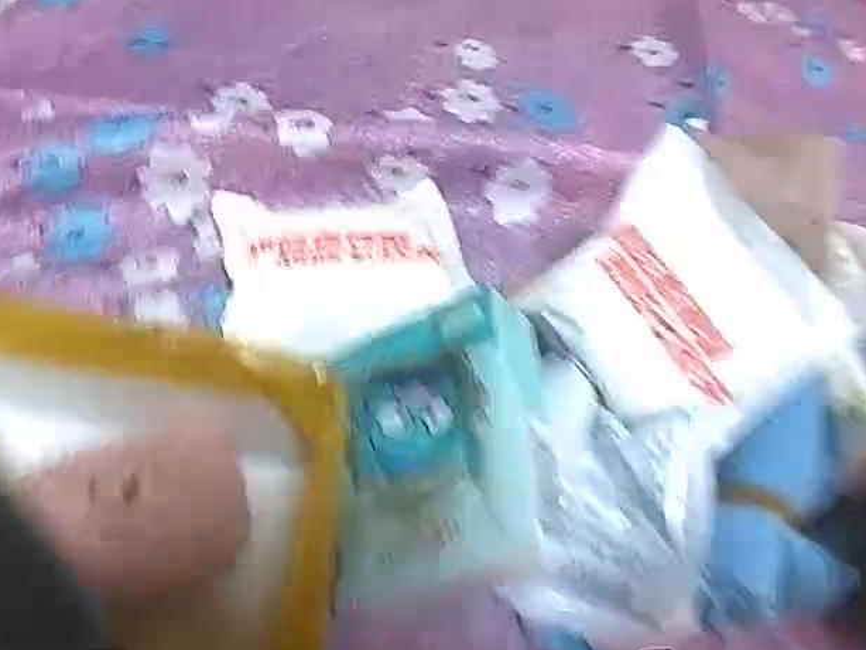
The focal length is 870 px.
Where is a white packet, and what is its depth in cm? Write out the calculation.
Pixel: (319, 281)
Edge pixels: (229, 275), (462, 264)
Span in pixels = √((462 − 229)² + (275 − 264)²) = 233 px
Real span ≈ 7.1 cm
Distance from the camera = focal length × real span / span in pixels = 870 × 7.1 / 233 = 26.5 cm
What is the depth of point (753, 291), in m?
0.204
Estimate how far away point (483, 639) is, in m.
0.205
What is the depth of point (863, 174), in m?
0.333
